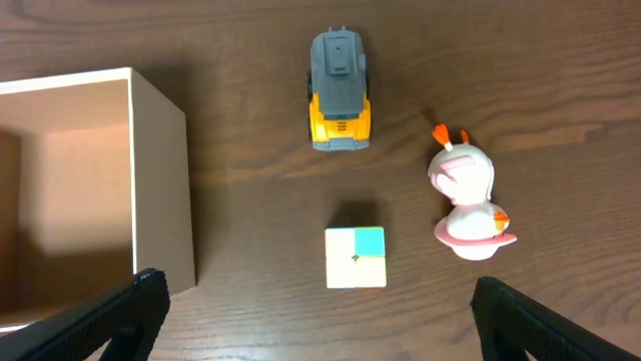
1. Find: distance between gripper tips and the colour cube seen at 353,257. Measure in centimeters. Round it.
19cm
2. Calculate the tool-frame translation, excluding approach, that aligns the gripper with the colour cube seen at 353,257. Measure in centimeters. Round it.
3cm to the right / 10cm down
